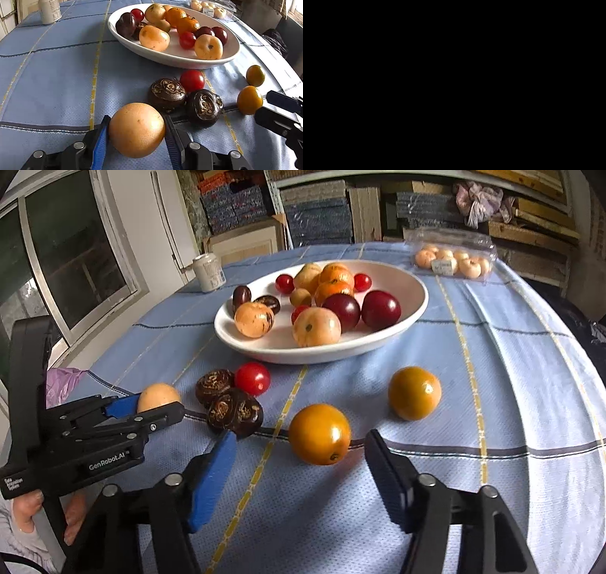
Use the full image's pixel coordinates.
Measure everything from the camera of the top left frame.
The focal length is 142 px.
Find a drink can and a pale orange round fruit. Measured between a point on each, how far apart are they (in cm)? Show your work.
Drink can: pixel (49, 7), depth ≈ 29.7 cm
Pale orange round fruit: pixel (137, 130), depth ≈ 9.6 cm
Offset in the image plane ≈ 34.0 cm
Depth offset = 29.7 − 9.6 = 20.1 cm
Total distance = √(offset in the image plane² + depth offset²) = √(34.0² + 20.1²) = 39.5 cm
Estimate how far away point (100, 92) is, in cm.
17.0
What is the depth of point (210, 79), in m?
0.192
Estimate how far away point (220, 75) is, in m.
0.200
